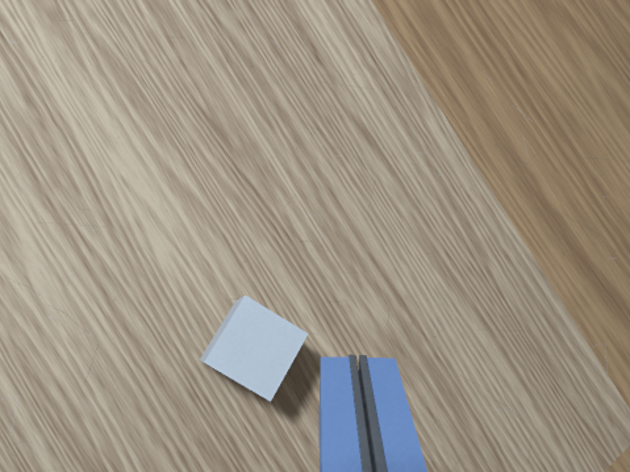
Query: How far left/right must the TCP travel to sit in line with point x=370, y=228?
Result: 1.8 cm right
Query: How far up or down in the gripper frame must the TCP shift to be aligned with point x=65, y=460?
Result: 8.3 cm down
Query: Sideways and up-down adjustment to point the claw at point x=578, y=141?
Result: 14.8 cm right / 3.0 cm up
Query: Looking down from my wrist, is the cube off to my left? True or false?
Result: True
